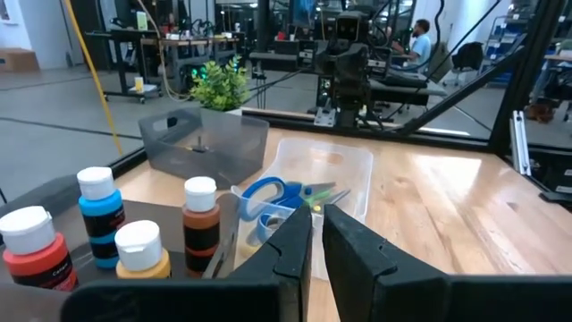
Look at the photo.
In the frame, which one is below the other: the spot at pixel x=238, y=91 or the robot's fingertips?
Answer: the robot's fingertips
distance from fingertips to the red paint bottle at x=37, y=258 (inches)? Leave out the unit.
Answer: 8.3
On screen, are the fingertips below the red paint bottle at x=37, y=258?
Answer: no
